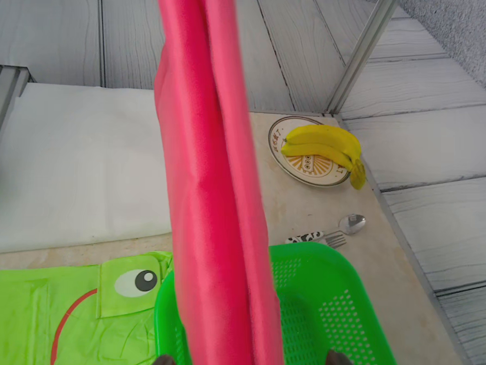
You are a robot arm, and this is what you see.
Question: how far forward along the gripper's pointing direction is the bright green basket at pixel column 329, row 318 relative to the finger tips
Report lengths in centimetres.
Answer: 21.6 centimetres in the pointing direction.

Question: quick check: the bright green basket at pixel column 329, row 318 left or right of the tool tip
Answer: I'd say right.

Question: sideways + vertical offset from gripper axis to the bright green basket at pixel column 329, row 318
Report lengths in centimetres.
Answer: It's 10.6 centimetres to the right and 22.1 centimetres down in the gripper's frame.

